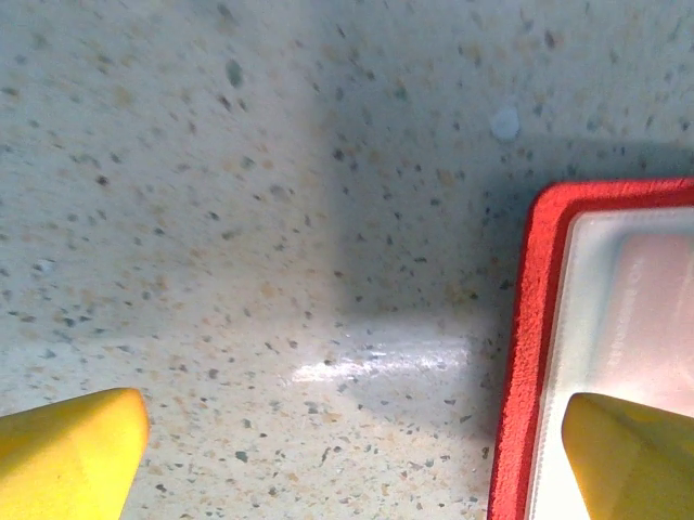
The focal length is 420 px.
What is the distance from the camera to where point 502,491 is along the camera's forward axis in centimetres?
12.4

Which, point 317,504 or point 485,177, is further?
point 317,504

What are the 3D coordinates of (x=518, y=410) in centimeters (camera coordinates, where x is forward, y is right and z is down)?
(11.4, 4.7, 4.1)

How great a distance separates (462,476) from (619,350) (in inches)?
2.33

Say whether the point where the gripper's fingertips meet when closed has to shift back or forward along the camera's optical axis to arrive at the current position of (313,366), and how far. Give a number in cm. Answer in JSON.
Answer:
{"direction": "forward", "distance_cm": 2.4}

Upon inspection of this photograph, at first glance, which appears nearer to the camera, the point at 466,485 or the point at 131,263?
the point at 131,263

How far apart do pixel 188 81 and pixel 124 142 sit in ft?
0.069

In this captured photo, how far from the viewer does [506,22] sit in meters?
0.093

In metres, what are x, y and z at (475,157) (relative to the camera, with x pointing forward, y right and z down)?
(0.101, 0.031, -0.025)

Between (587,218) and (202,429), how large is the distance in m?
0.118

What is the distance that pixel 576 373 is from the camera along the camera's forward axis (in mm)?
117

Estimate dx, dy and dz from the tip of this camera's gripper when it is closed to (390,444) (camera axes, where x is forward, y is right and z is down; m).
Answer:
(0.032, 0.012, 0.021)

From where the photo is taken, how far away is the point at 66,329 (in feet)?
0.369

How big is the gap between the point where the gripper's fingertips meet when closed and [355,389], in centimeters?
2.6

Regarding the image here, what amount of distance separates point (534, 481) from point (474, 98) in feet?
0.366

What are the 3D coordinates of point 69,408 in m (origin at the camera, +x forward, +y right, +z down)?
(0.079, -0.052, 0.028)

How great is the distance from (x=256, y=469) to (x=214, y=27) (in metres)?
0.120

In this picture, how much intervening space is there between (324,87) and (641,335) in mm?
104

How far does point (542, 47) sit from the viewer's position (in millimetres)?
95

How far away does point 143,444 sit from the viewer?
3.69 inches

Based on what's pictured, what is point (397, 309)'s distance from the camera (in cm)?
11.2

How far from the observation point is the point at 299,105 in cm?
9.7

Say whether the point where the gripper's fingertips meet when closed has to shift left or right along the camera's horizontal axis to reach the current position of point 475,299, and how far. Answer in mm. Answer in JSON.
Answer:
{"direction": "right", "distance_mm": 33}

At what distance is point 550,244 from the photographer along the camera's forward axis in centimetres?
9.9
